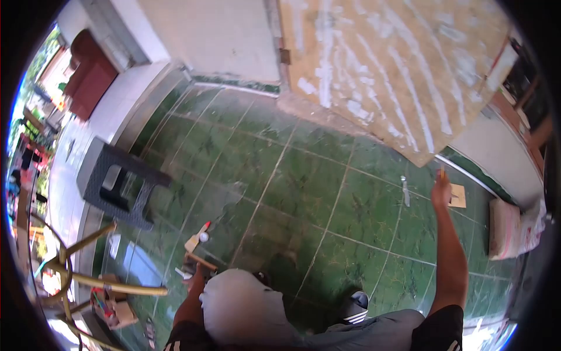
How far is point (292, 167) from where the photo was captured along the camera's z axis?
0.809m

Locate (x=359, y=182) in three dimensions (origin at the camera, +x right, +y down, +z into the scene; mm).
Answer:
(347, 23, 749)

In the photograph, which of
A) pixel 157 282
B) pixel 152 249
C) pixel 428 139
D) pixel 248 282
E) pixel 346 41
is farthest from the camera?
pixel 152 249

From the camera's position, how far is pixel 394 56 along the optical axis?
0.385 m

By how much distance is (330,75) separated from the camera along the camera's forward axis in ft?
2.171

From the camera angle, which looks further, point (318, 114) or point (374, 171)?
point (318, 114)

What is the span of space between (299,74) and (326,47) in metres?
0.256

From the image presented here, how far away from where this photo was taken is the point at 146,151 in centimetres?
95.5

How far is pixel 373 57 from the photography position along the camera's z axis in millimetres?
450

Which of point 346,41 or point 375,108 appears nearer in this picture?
point 346,41

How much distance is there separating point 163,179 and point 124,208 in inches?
17.59

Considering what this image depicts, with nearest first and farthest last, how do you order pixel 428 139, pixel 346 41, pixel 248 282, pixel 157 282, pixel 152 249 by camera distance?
1. pixel 248 282
2. pixel 346 41
3. pixel 428 139
4. pixel 157 282
5. pixel 152 249

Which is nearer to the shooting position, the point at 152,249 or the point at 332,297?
the point at 332,297

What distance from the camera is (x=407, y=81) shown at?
42.5 cm

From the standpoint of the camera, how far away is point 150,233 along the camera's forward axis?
30.19 inches

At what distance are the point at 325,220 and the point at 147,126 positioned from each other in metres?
1.227

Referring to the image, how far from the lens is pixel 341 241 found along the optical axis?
67.3 cm

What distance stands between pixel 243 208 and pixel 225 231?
0.441 feet

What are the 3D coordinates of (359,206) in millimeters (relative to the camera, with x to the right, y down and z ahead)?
(332, 122, 711)

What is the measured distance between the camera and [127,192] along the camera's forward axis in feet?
2.895

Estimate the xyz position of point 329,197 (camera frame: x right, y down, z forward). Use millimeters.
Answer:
(201, 84, 741)

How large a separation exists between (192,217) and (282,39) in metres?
0.917

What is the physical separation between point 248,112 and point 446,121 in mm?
963
